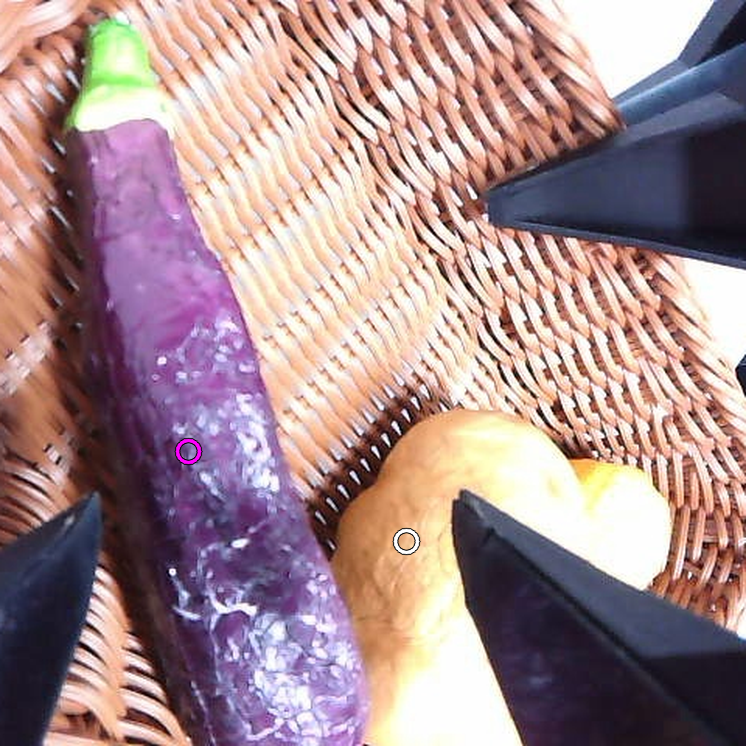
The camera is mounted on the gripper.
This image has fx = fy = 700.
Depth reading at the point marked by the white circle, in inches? 5.7
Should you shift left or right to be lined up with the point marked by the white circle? right
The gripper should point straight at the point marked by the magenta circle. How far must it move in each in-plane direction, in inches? 0.6 to the left; 0.8 up
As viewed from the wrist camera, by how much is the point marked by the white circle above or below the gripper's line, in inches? 0.5 down
